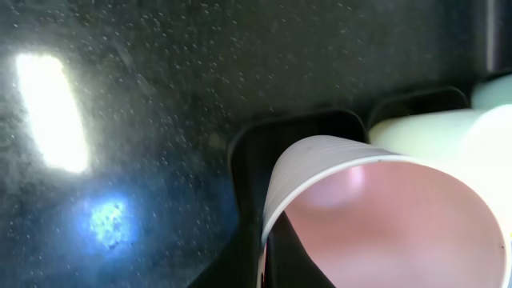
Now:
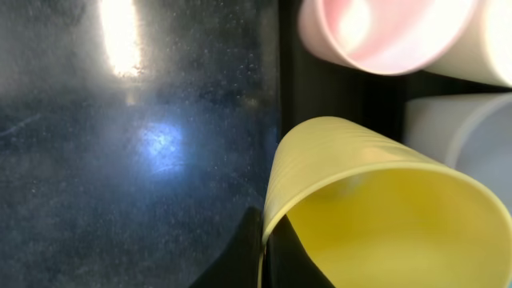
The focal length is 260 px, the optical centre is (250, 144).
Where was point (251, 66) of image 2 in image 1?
[210, 225]
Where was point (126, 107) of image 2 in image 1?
out of view
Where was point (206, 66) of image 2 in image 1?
[157, 238]
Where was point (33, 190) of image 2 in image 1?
out of view
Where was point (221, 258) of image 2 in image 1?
on the gripper
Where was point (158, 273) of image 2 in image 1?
out of view
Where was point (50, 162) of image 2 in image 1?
out of view
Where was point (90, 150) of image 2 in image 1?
out of view
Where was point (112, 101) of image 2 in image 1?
out of view
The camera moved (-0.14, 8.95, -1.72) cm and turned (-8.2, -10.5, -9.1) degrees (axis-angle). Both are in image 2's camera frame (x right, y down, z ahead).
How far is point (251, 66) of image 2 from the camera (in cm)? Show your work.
Same point in image 1: (210, 225)
Lens distortion: small
With the camera's turn undone = (210, 225) rotated by (8.2, 10.5, 9.1) degrees = (250, 182)
Disparity in y = 182 - 66 = 116 px
Pixels from centre = 182 - 144 = 38 px
Depth = (focal length · move down - pixels from centre · move ahead) / disparity = (260 · 8.95 - 38 · (-1.72)) / 116 = (2327 - (-65.36)) / 116 = 2392.36 / 116 = 20.6 cm
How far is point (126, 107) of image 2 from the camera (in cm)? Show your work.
Same point in image 1: out of view, so can't triangulate
Depth ≈ 20.3 cm
